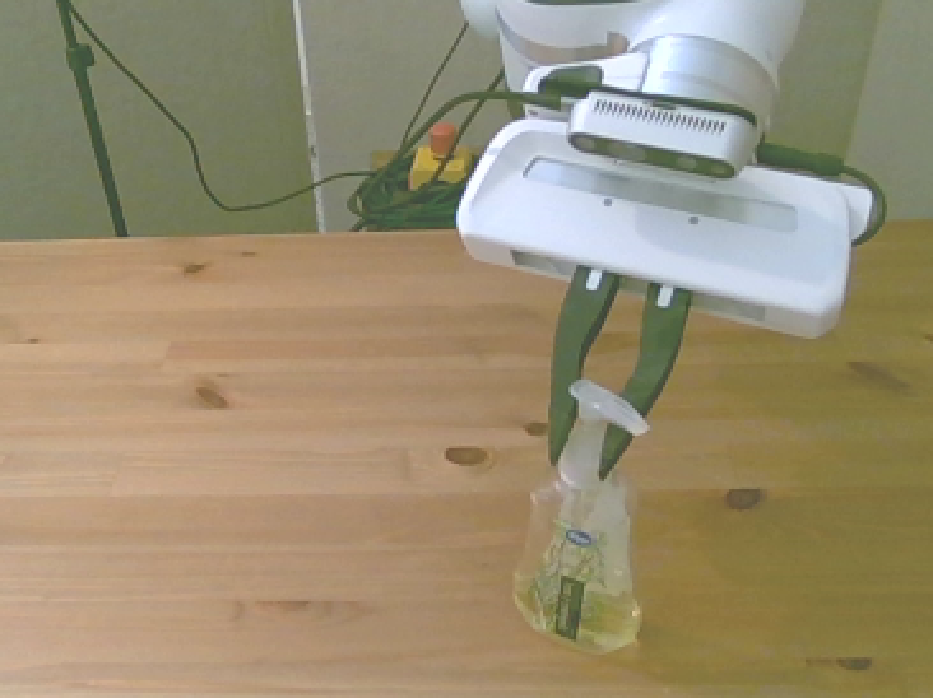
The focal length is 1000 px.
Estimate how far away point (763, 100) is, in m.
0.514
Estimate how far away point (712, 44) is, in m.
0.516
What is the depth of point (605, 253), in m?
0.508
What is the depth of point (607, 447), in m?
0.476
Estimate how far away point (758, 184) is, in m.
0.502
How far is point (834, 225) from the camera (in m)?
0.484
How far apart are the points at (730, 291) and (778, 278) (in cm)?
2.3
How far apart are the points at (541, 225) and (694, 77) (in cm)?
10.6
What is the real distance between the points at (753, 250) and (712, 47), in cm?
10.8
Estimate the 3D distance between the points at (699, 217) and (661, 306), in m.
0.050
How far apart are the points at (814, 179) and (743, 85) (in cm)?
6.0
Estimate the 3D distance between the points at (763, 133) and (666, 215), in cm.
6.8
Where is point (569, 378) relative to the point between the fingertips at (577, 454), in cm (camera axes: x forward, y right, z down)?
0.5, -0.3, -3.7
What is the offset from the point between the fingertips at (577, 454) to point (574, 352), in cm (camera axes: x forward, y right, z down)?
1.0, 0.0, -4.9
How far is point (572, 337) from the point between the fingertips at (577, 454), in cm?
5.8
